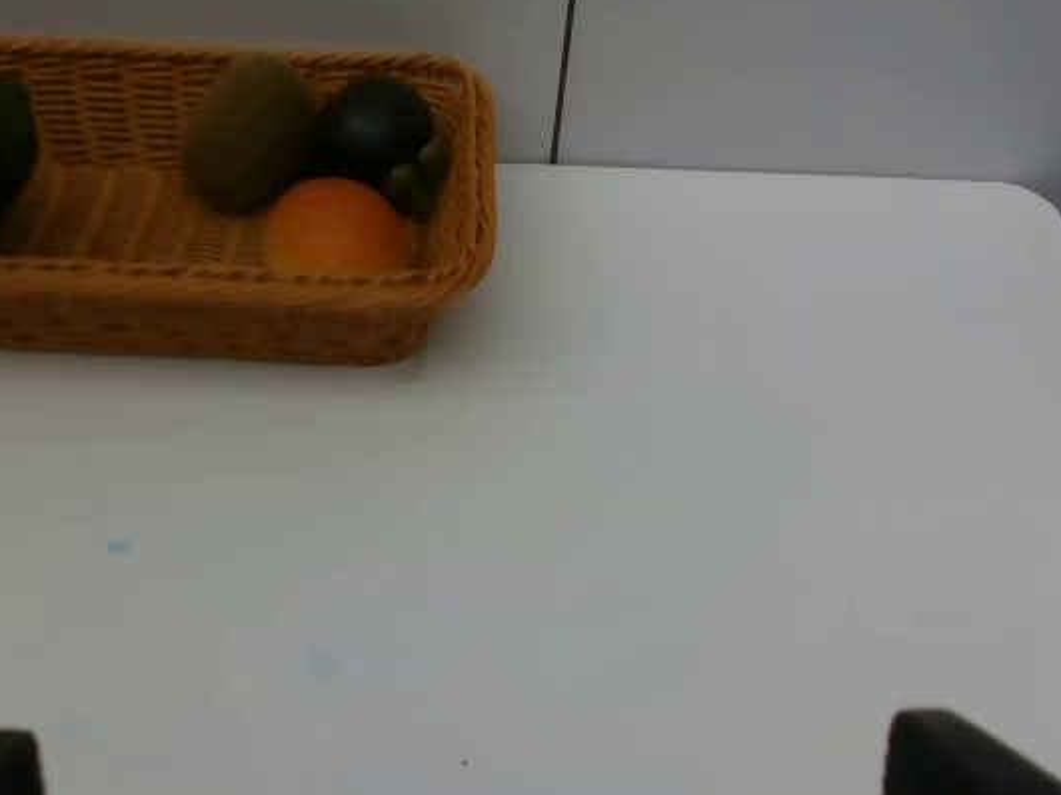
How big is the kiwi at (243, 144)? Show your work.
True size ≈ 9.0 cm
Endpoints: (217, 211), (279, 57)
Size in pixels = √((279 − 217)² + (211 − 57)²) = 166 px
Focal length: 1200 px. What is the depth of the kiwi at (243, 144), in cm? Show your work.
Distance = focal length × true size / size in pixels = 1200 × 9.0 / 166 = 65.1 cm
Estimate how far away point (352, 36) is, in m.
0.70
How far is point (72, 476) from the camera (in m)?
0.55
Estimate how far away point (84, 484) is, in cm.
55.1
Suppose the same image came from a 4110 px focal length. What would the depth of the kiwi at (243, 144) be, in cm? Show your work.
Distance = focal length × true size / size in pixels = 4110 × 9.0 / 166 = 222.8 cm
